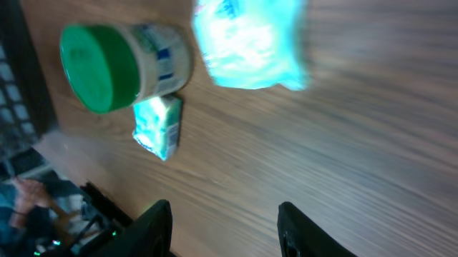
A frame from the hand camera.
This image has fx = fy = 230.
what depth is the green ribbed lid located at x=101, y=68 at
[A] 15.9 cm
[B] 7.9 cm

[A]

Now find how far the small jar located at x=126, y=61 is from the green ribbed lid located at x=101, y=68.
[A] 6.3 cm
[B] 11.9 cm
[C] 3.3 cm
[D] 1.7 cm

[D]

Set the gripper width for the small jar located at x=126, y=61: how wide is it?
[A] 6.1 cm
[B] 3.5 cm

[A]

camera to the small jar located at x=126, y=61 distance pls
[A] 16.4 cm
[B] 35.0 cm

[A]

